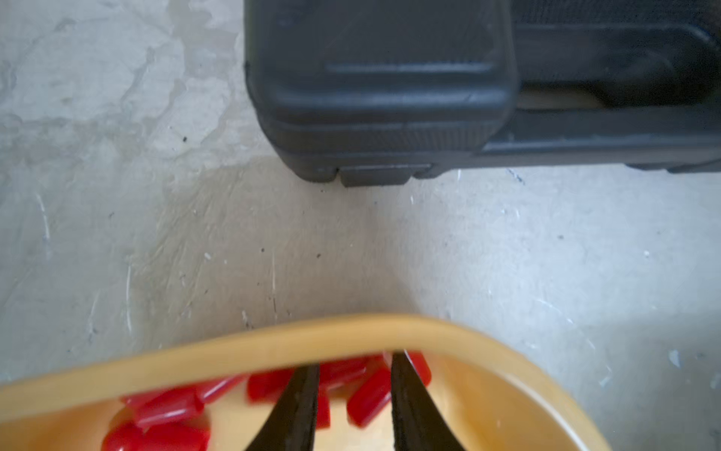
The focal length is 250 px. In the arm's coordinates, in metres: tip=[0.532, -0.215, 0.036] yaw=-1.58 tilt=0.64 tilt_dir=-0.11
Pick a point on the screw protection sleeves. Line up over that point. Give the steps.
Screw protection sleeves: pixel (167, 408)
Going straight down, the gripper lands at: (358, 364)
Offset right in the image ≈ -0.070 m
Offset up in the image ≈ -0.014 m
Image right, in the arm's axes = (cos(yaw), sin(yaw)) = (cos(-1.58), sin(-1.58)) = (-0.009, -1.000)
Image up, in the arm's axes = (-sin(yaw), cos(yaw)) = (1.000, -0.009)
Move = offset right * image right + offset up * image up = -0.070 * (-0.009, -1.000) + (-0.014) * (1.000, -0.009) = (-0.013, 0.070) m
Target = tip + move = (0.532, -0.215) + (-0.013, 0.070) = (0.519, -0.145) m
Distance to move = sqrt((-0.013)^2 + 0.070^2) = 0.071 m
Lined up already (within 0.02 m)? 0.071 >= 0.02, so no
